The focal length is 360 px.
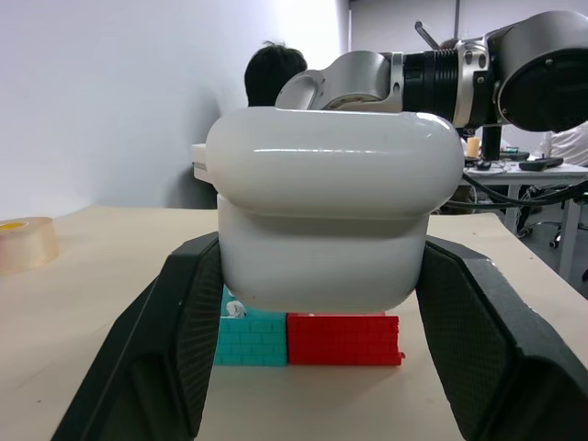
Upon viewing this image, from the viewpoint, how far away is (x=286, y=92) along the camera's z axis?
0.318m

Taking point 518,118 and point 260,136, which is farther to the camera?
point 518,118

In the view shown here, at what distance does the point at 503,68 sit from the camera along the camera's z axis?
0.828 feet

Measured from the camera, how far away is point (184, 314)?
64 millimetres

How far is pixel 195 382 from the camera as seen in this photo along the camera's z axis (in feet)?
0.227

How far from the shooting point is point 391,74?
271 mm

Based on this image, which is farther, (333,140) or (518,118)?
(518,118)

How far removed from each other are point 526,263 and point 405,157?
49.0 centimetres

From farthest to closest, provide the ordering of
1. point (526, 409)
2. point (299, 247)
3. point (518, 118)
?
point (518, 118), point (299, 247), point (526, 409)

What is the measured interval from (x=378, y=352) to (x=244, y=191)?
229 mm

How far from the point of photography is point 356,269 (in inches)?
3.31

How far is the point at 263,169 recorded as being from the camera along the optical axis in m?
0.073

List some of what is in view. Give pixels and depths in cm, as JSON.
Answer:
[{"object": "case", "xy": [326, 220], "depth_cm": 8.3}]

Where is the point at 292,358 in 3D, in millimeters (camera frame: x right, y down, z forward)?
(2, 104, 272)

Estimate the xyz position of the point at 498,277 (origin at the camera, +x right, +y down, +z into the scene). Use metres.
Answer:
(0.041, 0.011, 0.070)

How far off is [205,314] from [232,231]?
2.0 centimetres

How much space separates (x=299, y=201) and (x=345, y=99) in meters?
0.224

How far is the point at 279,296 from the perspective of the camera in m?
0.088
